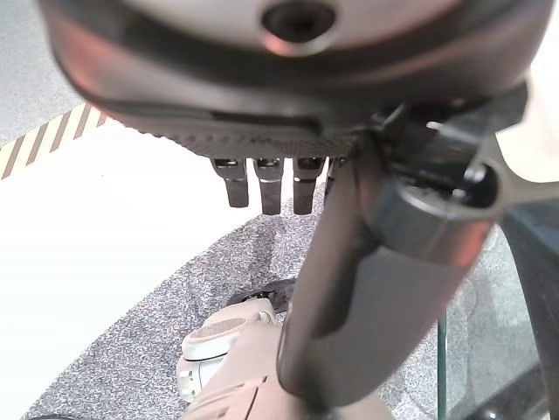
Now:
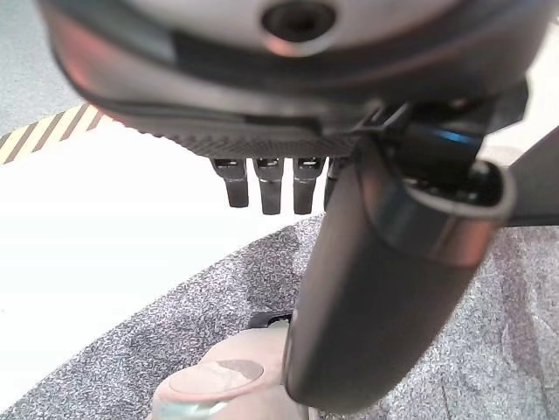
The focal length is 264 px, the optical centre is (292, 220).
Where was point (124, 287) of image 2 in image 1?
[115, 290]
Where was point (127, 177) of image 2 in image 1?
[99, 194]
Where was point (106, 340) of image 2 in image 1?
[108, 335]
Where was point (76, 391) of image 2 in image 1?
[91, 378]
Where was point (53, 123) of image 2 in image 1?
[16, 149]
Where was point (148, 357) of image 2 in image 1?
[147, 343]
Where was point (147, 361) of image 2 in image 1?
[146, 346]
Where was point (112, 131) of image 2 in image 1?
[75, 152]
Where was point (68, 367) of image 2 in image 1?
[80, 361]
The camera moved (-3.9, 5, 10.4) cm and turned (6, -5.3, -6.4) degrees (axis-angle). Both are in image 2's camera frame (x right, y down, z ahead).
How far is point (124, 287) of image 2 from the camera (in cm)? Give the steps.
Same point in image 1: (115, 290)
Lens distortion: small
With the camera's turn undone = (115, 290) rotated by (-6, 5.3, 6.4) degrees = (136, 297)
Shift in x = 136 - 124 = 12 px
Pixels from centre = 136 - 292 = -156 px
Depth = (focal length * move right - pixels from centre * move ahead) / shift = (264 * (-3.9) - (-156) * 10.4) / 12 = (-1029.6 - (-1622.4)) / 12 = 592.8 / 12 = 49.4 cm
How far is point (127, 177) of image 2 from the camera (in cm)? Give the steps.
Same point in image 1: (99, 194)
Lens distortion: small
With the camera's turn undone = (99, 194) rotated by (-6, 5.3, 6.4) degrees = (138, 204)
Shift in y = 204 - 177 = 27 px
Pixels from centre = 204 - 220 = -16 px
Depth = (focal length * move down - pixels from centre * move ahead) / shift = (264 * 5 - (-16) * 10.4) / 27 = (1320 - (-166.4)) / 27 = 1486.4 / 27 = 55.1 cm
